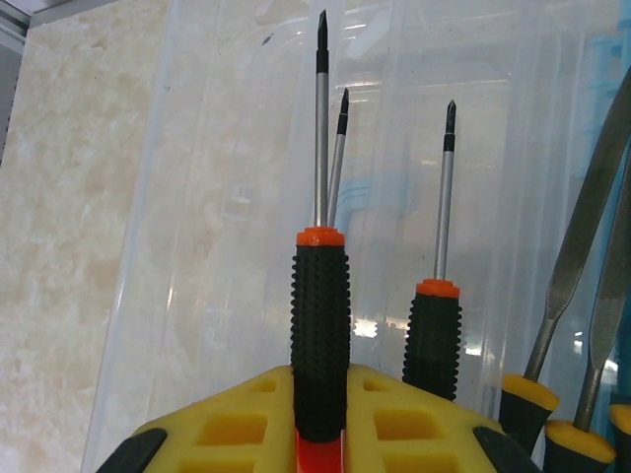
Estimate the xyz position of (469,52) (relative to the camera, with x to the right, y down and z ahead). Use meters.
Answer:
(0.089, -0.108, 0.221)

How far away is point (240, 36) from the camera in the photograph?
303 mm

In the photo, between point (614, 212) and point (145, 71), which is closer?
point (614, 212)

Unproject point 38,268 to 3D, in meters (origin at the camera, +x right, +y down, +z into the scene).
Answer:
(-0.275, 0.028, 0.382)

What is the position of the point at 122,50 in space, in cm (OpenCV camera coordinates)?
(-18.6, -18.3, 37.0)

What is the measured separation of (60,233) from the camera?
374 millimetres

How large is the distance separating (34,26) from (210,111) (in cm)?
34.3

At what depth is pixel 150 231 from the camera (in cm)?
31.8

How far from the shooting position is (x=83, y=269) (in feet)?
1.149

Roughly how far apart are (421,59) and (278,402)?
22.5 centimetres

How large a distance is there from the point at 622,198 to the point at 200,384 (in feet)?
0.859

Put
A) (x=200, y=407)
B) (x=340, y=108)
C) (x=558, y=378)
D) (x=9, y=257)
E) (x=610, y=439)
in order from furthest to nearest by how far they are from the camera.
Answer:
(x=9, y=257) > (x=340, y=108) > (x=558, y=378) > (x=610, y=439) > (x=200, y=407)

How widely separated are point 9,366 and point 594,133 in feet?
1.686

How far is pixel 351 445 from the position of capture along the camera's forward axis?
0.197 ft

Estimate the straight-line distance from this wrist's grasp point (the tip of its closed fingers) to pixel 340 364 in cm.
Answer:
1.4

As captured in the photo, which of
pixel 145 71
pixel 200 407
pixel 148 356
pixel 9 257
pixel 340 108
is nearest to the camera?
pixel 200 407

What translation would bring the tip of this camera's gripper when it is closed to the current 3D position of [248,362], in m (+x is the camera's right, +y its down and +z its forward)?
(-0.045, 0.046, 0.165)

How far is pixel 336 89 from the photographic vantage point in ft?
0.843

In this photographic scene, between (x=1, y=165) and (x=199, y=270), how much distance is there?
33.8 centimetres

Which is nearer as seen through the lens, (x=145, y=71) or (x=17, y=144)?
(x=145, y=71)

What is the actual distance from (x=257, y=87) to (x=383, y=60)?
0.096 m

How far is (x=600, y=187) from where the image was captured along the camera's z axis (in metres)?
0.119

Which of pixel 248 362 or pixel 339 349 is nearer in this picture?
pixel 339 349

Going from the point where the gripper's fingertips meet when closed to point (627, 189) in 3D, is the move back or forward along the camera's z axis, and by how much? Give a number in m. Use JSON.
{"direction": "forward", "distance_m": 0.021}

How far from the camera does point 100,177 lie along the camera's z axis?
0.357 metres

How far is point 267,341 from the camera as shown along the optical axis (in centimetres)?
25.4

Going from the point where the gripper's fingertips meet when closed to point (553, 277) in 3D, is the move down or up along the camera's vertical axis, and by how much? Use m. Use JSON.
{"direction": "up", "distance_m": 0.024}
